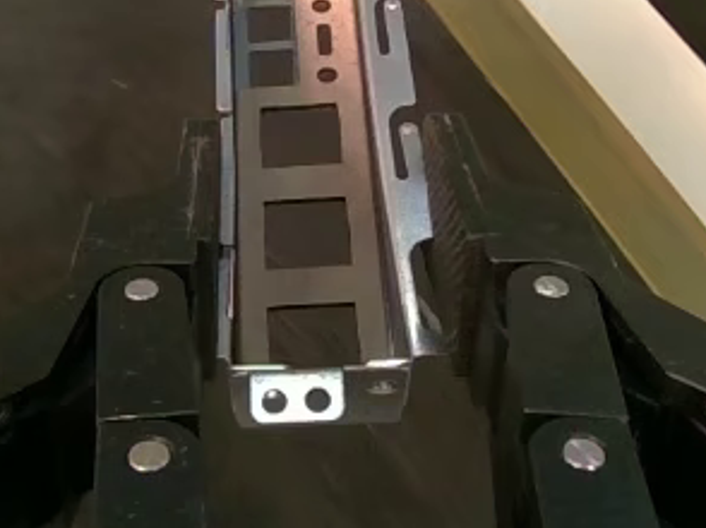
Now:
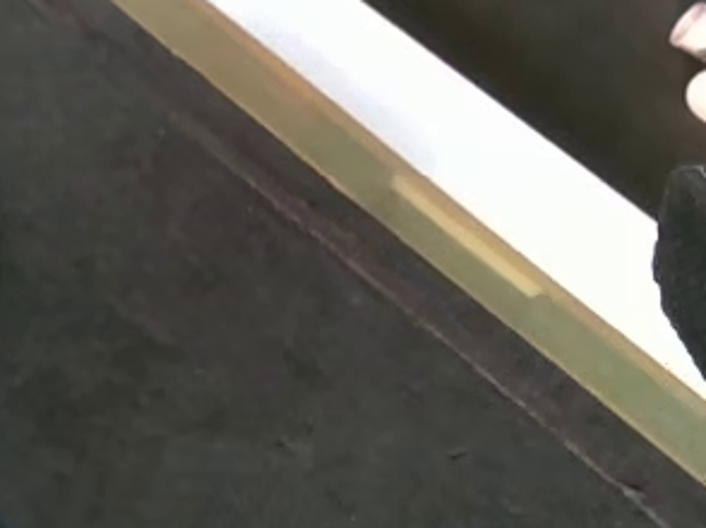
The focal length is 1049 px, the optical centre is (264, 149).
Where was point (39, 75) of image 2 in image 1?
hidden
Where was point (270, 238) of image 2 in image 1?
hidden
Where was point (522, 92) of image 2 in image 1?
out of view
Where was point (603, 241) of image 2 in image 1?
out of view
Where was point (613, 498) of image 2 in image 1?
out of view
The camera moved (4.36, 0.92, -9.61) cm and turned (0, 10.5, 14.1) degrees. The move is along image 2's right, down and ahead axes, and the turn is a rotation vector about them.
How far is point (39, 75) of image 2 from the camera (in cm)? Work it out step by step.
Match in image 1: hidden, so can't triangulate
Estimated depth ~ 43.5 cm
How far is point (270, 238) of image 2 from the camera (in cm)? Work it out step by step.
Match in image 1: hidden, so can't triangulate
Estimated depth ~ 41.8 cm
